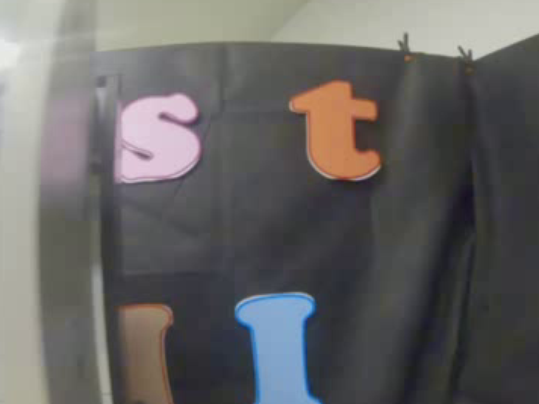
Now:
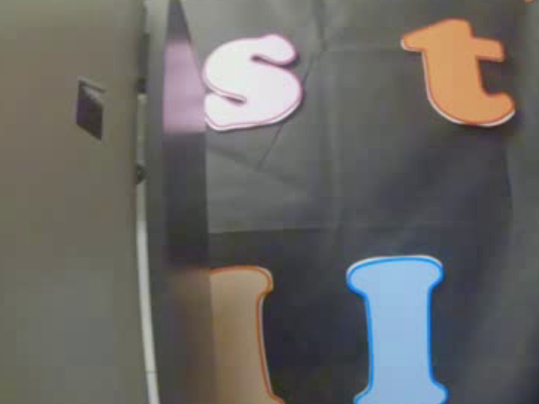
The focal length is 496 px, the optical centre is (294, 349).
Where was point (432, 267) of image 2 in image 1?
[306, 302]
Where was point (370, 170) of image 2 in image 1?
[255, 220]
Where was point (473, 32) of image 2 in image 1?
[352, 93]
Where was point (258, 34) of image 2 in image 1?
[166, 92]
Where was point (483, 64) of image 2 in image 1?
[358, 123]
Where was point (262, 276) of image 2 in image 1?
[164, 312]
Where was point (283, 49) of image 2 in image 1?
[187, 108]
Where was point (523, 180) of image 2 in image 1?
[384, 226]
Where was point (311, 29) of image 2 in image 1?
[213, 90]
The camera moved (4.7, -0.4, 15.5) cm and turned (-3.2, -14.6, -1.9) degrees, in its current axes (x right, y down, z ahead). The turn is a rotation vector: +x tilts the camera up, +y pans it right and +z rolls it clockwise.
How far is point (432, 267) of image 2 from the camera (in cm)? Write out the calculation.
Same point in image 1: (306, 302)
Lens distortion: too large to triangulate
Estimated depth: about 81.4 cm
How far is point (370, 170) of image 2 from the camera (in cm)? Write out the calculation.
Same point in image 1: (255, 220)
Lens distortion: too large to triangulate
Estimated depth: about 79.3 cm
